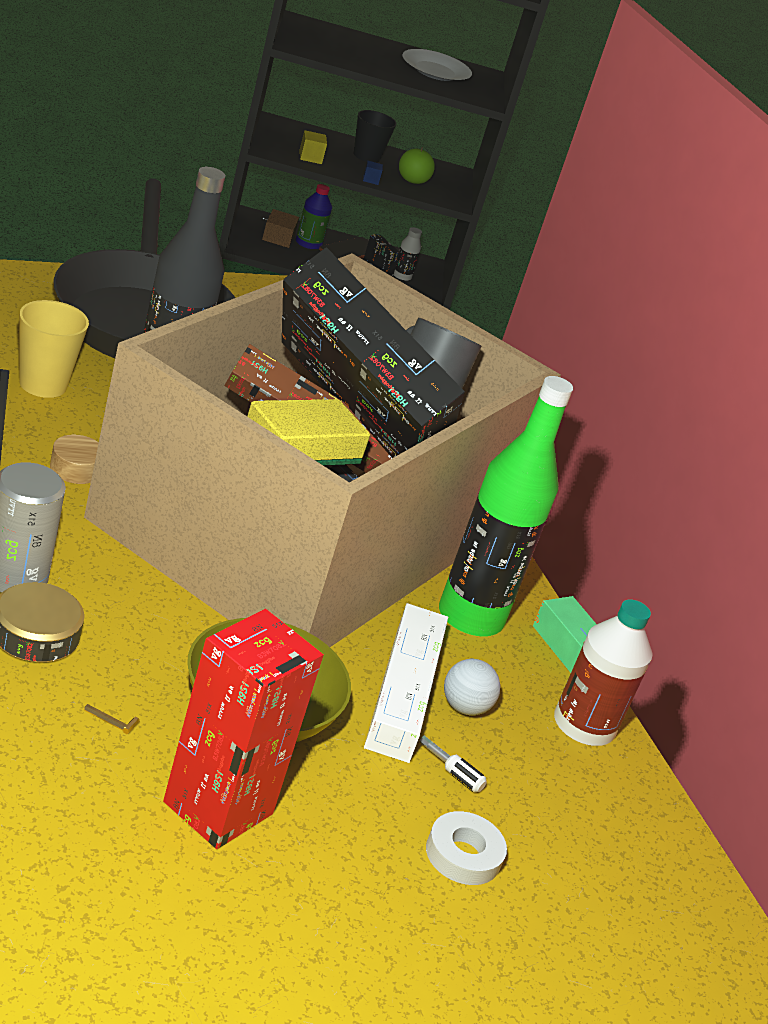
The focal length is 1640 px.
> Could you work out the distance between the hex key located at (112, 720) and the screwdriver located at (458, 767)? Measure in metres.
Approximately 0.33 m
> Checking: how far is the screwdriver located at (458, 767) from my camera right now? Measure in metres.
Approximately 1.57 m
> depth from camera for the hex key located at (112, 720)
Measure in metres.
Approximately 1.51 m
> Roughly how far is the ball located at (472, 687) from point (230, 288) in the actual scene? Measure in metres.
Approximately 0.85 m
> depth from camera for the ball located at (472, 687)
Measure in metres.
Approximately 1.63 m
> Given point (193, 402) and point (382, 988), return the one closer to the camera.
Point (382, 988)
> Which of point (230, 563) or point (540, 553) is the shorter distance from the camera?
Point (230, 563)
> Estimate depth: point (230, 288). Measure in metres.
Approximately 2.26 m
